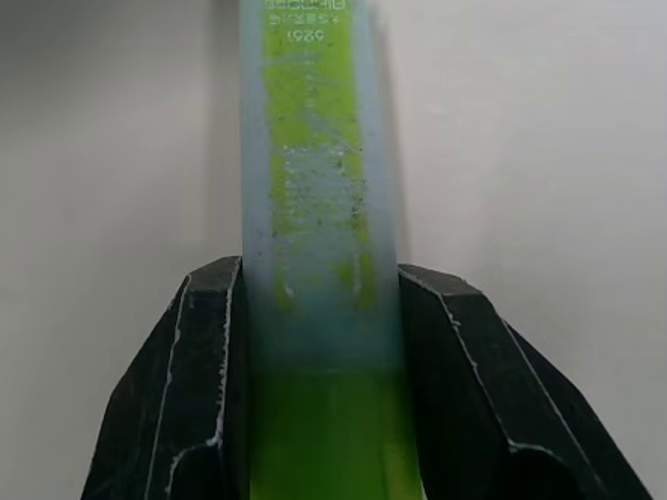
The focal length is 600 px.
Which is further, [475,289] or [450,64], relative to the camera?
[450,64]

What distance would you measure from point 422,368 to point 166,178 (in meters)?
0.063

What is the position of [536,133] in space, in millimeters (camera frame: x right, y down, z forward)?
(43, -25, 129)

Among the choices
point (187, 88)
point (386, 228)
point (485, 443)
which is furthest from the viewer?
point (187, 88)

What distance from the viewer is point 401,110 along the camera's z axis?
127 millimetres

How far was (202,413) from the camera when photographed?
0.061m

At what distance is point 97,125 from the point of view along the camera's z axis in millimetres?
116

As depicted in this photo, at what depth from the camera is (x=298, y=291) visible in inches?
3.37

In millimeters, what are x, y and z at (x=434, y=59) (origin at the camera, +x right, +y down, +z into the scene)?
(22, -42, 132)

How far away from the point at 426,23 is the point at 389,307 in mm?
78

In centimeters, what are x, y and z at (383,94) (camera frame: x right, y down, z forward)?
(1.1, -3.4, 12.8)

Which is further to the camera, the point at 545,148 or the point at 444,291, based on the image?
the point at 545,148

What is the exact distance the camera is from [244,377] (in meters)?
0.077

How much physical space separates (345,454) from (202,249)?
4.8 centimetres

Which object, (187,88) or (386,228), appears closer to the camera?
(386,228)

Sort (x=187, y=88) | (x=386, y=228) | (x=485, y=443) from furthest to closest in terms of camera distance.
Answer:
(x=187, y=88), (x=386, y=228), (x=485, y=443)

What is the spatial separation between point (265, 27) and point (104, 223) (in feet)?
0.155

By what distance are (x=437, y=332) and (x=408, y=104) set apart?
0.065 meters

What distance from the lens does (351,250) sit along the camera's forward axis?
3.48 inches

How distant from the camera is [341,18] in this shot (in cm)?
10.6

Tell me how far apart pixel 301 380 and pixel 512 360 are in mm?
28

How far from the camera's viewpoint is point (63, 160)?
113 mm

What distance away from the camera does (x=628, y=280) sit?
0.394ft
